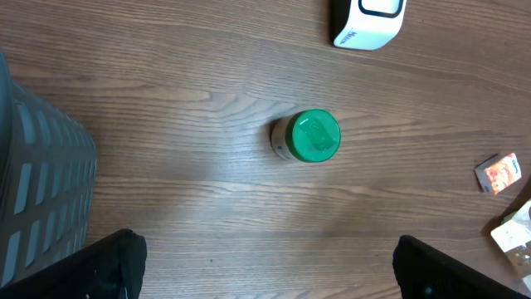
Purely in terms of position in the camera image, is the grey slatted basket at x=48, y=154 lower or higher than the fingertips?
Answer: higher
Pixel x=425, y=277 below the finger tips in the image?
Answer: yes
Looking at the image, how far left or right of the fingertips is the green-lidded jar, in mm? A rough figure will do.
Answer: 49 right
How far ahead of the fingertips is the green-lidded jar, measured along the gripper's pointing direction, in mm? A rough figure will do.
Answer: 227
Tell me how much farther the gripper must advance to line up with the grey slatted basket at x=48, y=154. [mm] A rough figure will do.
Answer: 84
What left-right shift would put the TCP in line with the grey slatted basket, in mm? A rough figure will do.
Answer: 142 left
